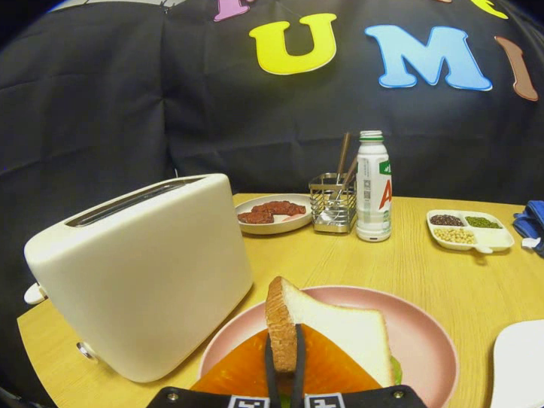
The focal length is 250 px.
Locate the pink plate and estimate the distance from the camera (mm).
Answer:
[427,337], 164 mm

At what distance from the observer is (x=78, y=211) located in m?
0.660

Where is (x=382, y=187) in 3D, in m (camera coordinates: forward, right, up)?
(0.371, 0.178, 0.034)

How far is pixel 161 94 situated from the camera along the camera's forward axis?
0.953m

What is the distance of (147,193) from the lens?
25.2cm

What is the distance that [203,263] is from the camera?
0.233 m

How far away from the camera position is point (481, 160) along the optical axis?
51.7cm

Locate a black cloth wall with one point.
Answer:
(100,104)

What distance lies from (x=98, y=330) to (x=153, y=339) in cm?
5.6

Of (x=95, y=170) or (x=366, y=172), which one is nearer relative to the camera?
(x=366, y=172)

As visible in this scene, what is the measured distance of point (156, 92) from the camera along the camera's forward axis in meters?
0.927

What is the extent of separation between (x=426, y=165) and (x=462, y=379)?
0.648m

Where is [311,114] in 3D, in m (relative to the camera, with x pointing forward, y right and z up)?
(0.731, 0.120, 0.329)

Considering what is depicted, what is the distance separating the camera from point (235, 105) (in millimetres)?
839

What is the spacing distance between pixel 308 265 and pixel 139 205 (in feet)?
0.912

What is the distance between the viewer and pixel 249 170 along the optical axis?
2.889ft

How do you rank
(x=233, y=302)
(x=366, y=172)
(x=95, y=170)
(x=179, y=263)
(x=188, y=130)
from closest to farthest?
(x=179, y=263)
(x=233, y=302)
(x=366, y=172)
(x=95, y=170)
(x=188, y=130)

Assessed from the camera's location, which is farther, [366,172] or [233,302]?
[366,172]

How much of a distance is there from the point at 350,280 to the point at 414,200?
380 mm
